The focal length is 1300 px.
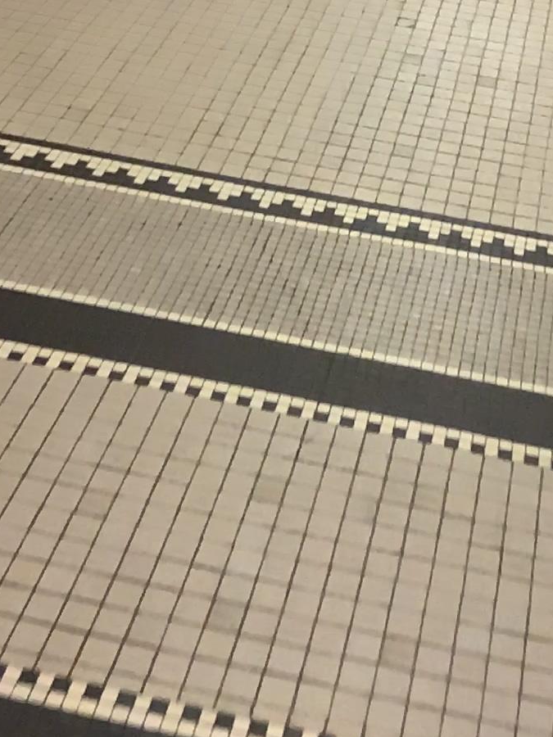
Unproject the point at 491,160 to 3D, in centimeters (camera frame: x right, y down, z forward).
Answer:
(43, -41, 255)

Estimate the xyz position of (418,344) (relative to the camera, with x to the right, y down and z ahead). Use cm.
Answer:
(23, -4, 213)

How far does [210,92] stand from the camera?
2694mm

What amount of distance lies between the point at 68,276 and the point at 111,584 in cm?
65

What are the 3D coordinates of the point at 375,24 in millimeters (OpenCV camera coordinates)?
(229, -801, 2977)

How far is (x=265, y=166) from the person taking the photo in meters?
2.49

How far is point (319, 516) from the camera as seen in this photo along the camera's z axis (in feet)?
6.07

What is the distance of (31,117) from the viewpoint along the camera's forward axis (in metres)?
2.58

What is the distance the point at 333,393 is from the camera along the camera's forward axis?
6.68 feet

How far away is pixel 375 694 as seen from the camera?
1.64 m

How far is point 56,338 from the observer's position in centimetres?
209

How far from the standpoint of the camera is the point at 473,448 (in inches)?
77.0

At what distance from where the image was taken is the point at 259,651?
1.68 meters
